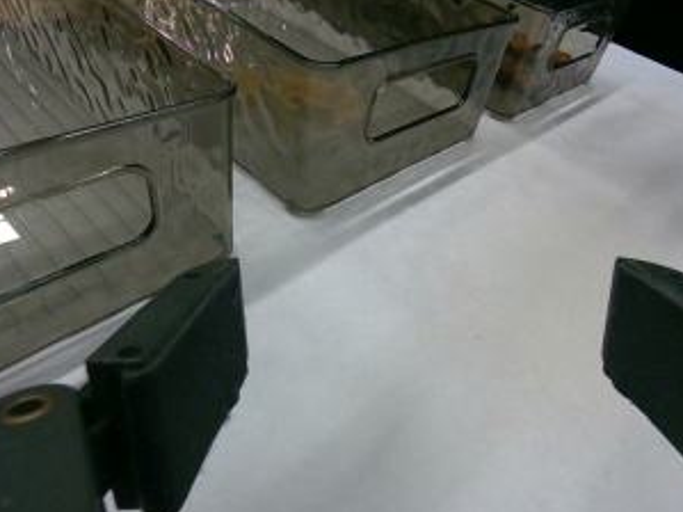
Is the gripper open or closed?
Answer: The gripper is open.
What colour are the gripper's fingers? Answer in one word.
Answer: Black
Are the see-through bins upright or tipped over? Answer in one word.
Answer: Upright
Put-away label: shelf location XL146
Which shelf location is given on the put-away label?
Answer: The shelf location is XL146.
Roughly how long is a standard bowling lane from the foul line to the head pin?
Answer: About 18 metres (60 feet)
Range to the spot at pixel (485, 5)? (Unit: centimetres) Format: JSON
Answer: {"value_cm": 27.6}
